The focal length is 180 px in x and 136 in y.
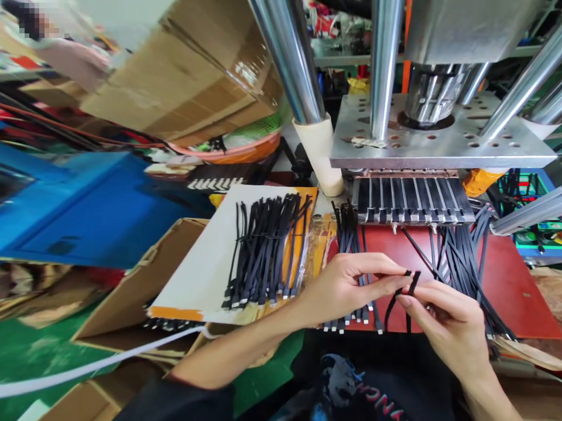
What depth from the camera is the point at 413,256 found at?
303 mm

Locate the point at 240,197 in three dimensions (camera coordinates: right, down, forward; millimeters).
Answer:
(-96, -46, 566)

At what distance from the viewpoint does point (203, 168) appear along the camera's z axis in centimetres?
78.8

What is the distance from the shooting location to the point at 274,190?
1.760ft

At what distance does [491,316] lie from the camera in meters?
0.196

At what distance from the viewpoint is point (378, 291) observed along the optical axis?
162 mm

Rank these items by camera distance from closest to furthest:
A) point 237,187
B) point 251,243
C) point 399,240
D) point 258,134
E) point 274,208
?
point 399,240
point 251,243
point 274,208
point 237,187
point 258,134

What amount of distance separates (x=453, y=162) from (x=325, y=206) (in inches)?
12.50

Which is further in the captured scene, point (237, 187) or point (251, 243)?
point (237, 187)

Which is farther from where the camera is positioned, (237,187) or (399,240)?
(237,187)

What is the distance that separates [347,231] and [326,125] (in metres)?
0.276

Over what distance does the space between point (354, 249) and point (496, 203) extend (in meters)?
0.423

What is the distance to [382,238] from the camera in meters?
0.351

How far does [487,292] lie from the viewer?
0.218 metres

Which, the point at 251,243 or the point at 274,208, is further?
the point at 274,208

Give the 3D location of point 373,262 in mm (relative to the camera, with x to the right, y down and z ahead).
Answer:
(91, 72, 170)

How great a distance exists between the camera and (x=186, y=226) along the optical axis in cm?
84.3

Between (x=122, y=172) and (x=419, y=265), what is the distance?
0.988 meters

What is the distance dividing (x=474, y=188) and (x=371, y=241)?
0.294m

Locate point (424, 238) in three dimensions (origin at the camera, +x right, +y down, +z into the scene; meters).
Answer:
(0.296, 0.082, 0.315)

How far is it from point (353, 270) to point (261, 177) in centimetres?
60.5

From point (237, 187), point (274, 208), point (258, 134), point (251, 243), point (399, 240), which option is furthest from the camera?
point (258, 134)

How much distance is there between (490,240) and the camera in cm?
25.5
